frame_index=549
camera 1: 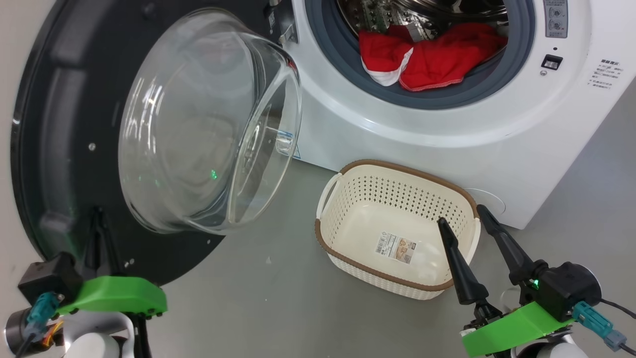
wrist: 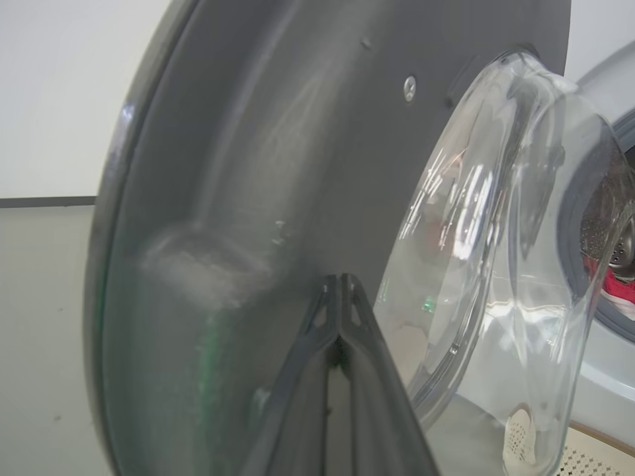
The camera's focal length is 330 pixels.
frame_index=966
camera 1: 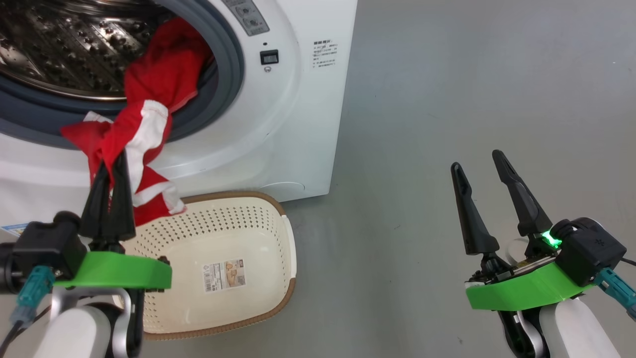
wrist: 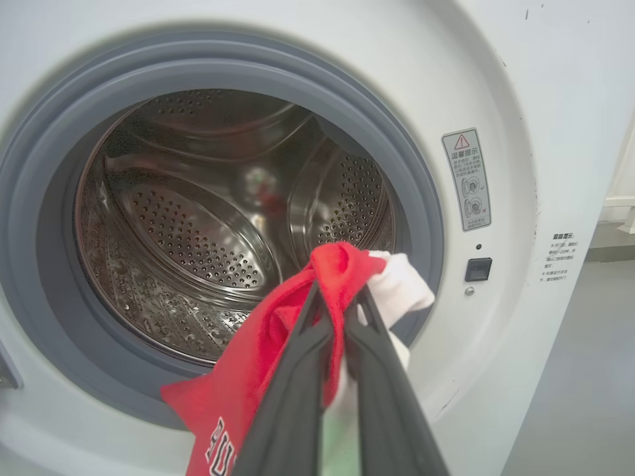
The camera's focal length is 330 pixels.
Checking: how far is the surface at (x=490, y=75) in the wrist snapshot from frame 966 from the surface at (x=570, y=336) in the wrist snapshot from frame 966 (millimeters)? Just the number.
924
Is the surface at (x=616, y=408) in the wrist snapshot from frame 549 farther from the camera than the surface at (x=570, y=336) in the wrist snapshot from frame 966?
No
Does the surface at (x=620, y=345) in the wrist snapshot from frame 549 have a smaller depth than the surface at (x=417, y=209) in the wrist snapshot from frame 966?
No
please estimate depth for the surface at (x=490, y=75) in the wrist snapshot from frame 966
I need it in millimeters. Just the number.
193
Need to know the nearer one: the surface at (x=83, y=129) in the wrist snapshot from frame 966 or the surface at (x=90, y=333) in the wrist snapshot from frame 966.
surface at (x=83, y=129) in the wrist snapshot from frame 966
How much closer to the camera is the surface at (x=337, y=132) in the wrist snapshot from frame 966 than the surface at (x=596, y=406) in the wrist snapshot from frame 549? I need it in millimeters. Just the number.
202
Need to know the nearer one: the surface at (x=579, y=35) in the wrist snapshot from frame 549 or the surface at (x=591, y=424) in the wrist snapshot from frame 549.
surface at (x=579, y=35) in the wrist snapshot from frame 549
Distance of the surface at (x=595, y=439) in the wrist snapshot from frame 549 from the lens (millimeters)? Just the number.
433
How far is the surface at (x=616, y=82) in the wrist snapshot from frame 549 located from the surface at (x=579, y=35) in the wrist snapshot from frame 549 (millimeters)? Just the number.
64
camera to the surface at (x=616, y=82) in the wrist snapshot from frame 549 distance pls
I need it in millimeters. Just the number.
303
